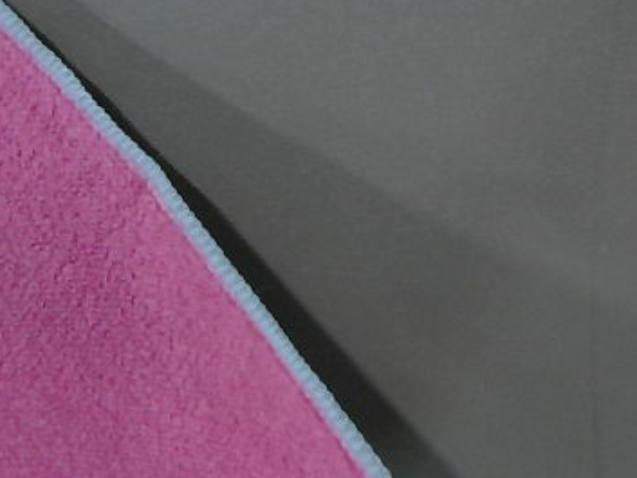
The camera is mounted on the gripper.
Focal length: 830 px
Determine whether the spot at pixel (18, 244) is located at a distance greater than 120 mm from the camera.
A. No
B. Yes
B
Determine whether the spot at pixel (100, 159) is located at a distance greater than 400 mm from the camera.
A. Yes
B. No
B
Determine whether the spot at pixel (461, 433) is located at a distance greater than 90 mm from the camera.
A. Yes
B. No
A
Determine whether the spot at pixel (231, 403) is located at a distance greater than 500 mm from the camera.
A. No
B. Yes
A
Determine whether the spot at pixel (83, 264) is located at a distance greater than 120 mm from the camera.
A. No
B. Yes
B
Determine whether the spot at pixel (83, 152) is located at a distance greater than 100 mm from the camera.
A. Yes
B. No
A
